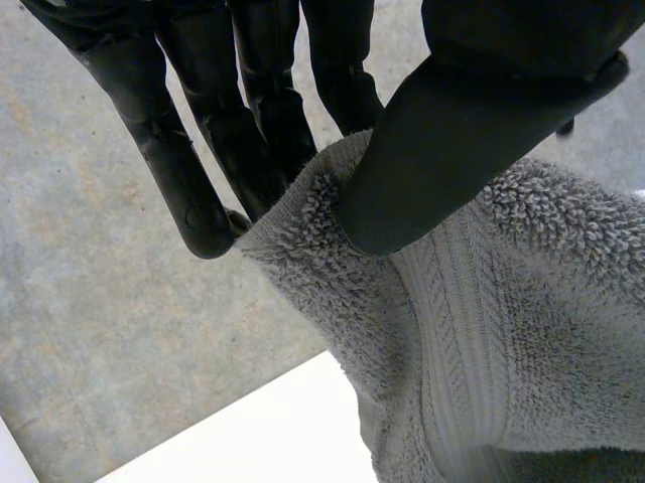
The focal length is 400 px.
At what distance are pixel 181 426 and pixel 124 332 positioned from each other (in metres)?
0.189

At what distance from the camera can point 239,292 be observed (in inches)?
27.81

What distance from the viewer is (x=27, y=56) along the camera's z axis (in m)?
0.628

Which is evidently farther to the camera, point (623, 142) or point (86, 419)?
point (623, 142)

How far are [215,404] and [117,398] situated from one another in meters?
0.159

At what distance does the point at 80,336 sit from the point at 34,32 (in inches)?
19.57

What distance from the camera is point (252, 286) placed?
713 millimetres

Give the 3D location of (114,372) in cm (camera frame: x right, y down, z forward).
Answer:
(-34.7, 21.3, 65.2)

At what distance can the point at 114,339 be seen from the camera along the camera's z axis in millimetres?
654

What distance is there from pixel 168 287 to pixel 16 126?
0.348 metres

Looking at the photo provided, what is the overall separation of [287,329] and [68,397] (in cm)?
37.2

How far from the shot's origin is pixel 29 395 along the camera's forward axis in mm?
621

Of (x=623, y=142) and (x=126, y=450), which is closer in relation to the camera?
(x=126, y=450)

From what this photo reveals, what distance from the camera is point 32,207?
0.626 metres

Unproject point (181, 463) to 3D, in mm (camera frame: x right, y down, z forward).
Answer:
(-204, 315, 565)

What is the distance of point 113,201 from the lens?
25.84 inches

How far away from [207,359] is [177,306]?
0.350 ft

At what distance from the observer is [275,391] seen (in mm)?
664

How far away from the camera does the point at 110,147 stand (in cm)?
65.6

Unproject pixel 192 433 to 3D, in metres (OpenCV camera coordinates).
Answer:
(-0.215, 0.311, 0.648)

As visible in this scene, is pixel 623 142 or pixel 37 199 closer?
pixel 37 199
